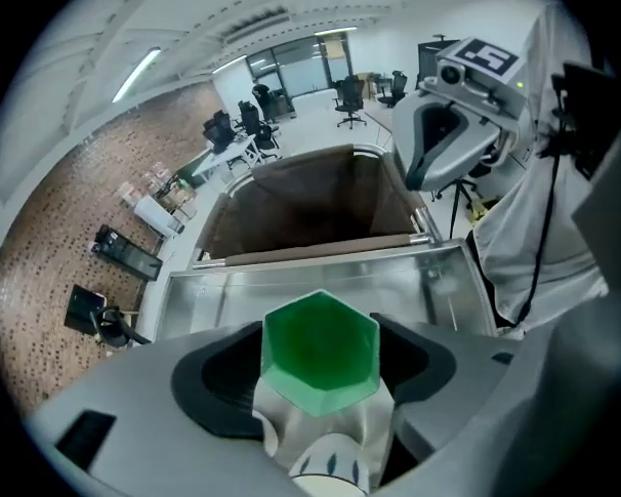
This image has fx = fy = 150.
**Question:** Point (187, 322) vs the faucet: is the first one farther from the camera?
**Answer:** faucet not found

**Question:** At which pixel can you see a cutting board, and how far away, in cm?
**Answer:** not in frame

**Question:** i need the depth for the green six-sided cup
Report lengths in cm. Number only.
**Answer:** 9.8

